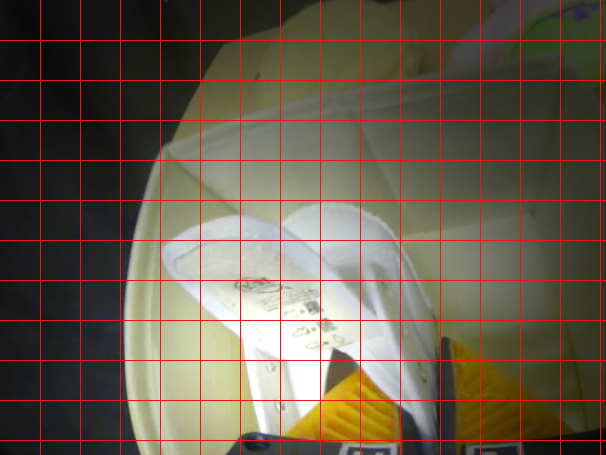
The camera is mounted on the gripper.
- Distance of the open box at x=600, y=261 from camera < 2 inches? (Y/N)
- N.
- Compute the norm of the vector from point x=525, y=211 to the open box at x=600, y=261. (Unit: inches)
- 4.7 inches.
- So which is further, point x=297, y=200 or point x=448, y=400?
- Point x=297, y=200.
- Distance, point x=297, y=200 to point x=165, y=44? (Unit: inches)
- 25.6 inches.
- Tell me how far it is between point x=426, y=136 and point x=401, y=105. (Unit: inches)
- 1.0 inches.
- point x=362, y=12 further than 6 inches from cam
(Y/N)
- Y.
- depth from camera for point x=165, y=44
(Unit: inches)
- 24.7 inches.
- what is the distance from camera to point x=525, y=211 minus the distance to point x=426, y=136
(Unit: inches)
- 2.8 inches.
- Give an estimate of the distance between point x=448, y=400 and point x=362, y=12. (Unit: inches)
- 13.4 inches.
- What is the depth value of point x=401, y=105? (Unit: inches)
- 5.5 inches.
